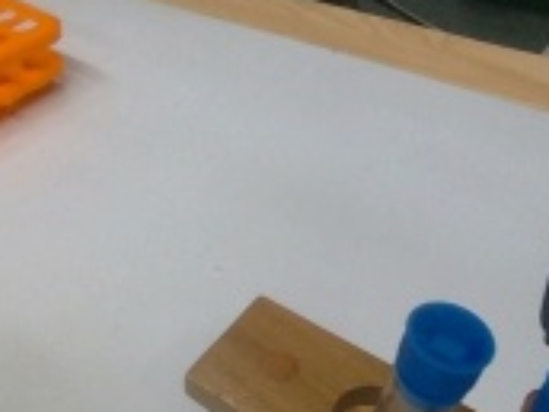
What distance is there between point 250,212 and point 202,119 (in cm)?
8.6

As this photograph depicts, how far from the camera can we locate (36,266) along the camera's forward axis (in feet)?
1.051

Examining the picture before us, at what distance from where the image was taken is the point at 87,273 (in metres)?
0.319

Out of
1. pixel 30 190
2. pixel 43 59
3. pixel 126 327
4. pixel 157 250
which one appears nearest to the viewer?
pixel 126 327

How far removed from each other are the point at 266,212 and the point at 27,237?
121 mm

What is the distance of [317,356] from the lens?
0.188 meters

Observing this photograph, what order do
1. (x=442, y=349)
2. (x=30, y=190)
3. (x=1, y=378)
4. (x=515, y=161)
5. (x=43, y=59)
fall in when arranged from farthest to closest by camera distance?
1. (x=43, y=59)
2. (x=515, y=161)
3. (x=30, y=190)
4. (x=1, y=378)
5. (x=442, y=349)

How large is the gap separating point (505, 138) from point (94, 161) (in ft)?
0.738

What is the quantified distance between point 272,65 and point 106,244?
0.188 metres

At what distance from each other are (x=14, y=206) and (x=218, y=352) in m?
0.208

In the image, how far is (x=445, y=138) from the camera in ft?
1.325

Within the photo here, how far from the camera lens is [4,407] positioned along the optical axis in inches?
10.42

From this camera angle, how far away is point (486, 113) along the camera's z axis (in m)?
0.424

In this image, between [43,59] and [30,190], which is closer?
[30,190]

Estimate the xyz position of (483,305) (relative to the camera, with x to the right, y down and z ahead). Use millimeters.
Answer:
(85, 41, 318)

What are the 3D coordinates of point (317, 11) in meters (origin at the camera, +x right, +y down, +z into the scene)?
(0.033, -0.156, 0.562)

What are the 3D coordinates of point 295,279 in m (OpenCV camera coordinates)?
(0.008, 0.033, 0.324)

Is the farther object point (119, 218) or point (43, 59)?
point (43, 59)

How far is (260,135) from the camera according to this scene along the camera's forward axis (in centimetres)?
40.4

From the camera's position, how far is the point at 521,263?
0.337 metres

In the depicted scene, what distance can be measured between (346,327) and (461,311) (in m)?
0.158

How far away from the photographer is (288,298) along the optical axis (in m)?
0.315

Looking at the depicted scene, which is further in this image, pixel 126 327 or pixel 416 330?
pixel 126 327
